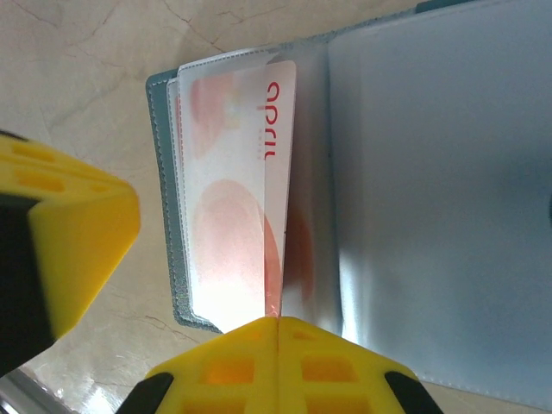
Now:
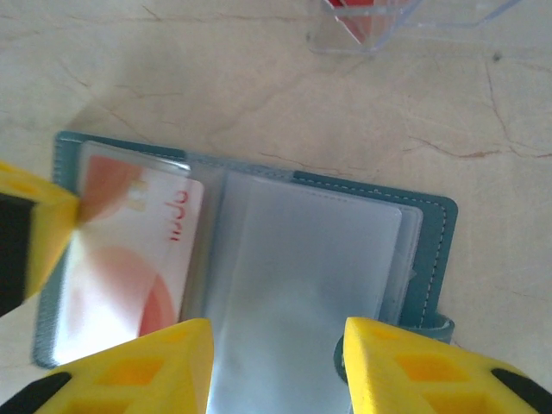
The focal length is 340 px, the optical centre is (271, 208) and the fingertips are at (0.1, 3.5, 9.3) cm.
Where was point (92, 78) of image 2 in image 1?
[193, 12]
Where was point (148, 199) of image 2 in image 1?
[242, 110]
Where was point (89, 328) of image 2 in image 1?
[215, 277]
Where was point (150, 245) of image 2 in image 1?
[249, 167]
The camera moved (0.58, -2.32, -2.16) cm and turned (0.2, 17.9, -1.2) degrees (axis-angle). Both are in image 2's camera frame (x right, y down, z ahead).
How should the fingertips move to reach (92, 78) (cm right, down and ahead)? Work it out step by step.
In image 1: (193, 12)
Lens distortion: small
Corrected for the turn = (193, 12) rotated by (-0.2, -17.9, 1.2) degrees = (73, -15)
Disparity in y = -15 - 78 = -93 px
Pixels from centre = -15 - 208 = -223 px
Depth = (focal length × move down - pixels from centre × move ahead) / disparity = (340 × (-2.32) - (-223) × (-2.16)) / (-93) = (-788.8 - 481.68) / (-93) = -1270.48 / (-93) = 13.7 cm
Right of the camera = (x - centre x) × depth / focal length = (92 - 271) × 13.7 / 340 = -7.2 cm
Down from the camera = (y - centre y) × depth / focal length = (78 - 208) × 13.7 / 340 = -5.2 cm
From the fingertips = (right, down, depth) - fingertips = (-7.2, -5.2, 13.7) - (0.1, 3.5, 9.3) = (-7.3, -8.7, 4.4) cm
Would closing now pinch that exact spot? no
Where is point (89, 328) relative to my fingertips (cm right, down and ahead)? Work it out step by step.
In image 1: (215, 277)
Lens distortion: small
Corrected for the turn = (215, 277) rotated by (-0.2, -17.9, 1.2) degrees = (94, 283)
Disparity in y = 283 - 328 = -45 px
Pixels from centre = 283 - 208 = 75 px
Depth = (focal length × move down - pixels from centre × move ahead) / disparity = (340 × (-2.32) - 75 × (-2.16)) / (-45) = (-788.8 - (-162)) / (-45) = -626.8 / (-45) = 13.9 cm
Right of the camera ≈ -7.6 cm
Down from the camera ≈ 5.0 cm
From the fingertips = (right, down, depth) - fingertips = (-7.6, 5.0, 13.9) - (0.1, 3.5, 9.3) = (-7.7, 1.5, 4.6) cm
Would closing now pinch that exact spot? no
